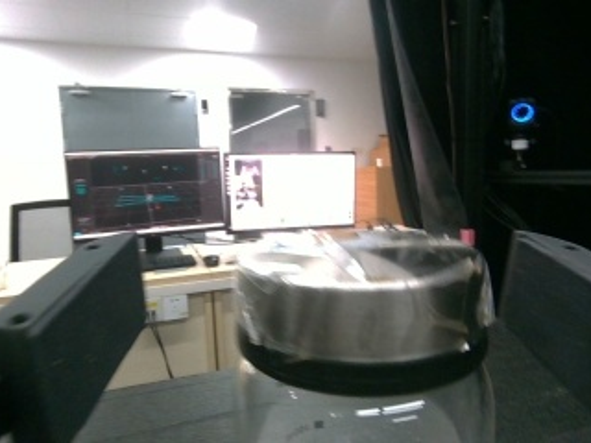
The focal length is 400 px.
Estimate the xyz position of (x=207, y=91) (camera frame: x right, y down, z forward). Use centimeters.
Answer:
(-72.6, -107.4, 328.7)

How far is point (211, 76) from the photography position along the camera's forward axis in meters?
3.29

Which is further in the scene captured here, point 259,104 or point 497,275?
point 259,104

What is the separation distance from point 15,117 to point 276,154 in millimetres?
2378

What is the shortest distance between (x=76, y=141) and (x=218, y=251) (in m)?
1.94

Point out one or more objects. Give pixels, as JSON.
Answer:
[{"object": "clear glass jar", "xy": [364, 312]}]

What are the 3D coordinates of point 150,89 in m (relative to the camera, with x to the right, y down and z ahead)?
(-1.121, -1.020, 3.057)

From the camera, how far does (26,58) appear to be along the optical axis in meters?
2.91

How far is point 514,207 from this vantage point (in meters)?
1.37

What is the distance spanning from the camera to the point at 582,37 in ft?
3.79

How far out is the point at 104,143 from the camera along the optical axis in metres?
2.95

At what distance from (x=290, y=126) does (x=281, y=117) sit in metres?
0.11

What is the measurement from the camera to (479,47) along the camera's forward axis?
128.2cm

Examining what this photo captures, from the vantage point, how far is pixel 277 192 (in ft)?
5.74

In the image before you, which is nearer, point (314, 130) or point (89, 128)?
point (89, 128)

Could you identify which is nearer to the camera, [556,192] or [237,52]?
[556,192]

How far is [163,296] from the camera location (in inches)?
51.31

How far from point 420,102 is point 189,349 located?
3.856 ft
